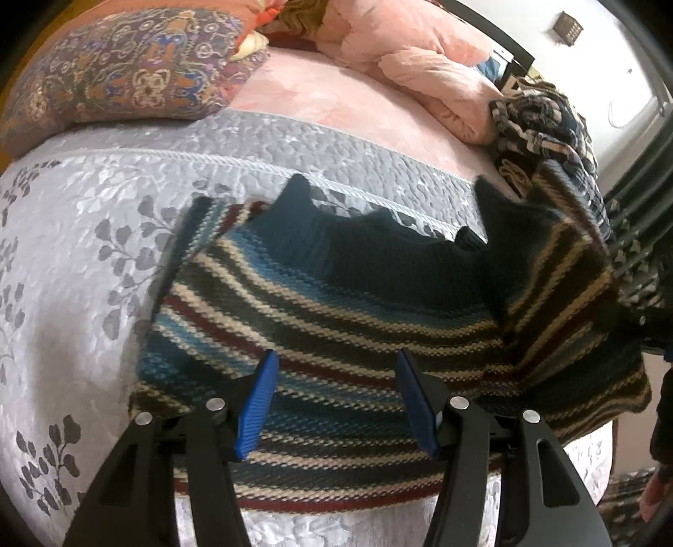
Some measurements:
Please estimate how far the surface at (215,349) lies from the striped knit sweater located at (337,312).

About 9.4 cm.

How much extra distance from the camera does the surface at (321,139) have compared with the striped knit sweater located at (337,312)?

About 14.7 cm.

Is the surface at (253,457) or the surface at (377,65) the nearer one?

The surface at (253,457).

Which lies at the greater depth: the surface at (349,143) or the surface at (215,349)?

The surface at (349,143).

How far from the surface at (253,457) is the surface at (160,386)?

About 7.2 cm.

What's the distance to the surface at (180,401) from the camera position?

About 12.3 cm.

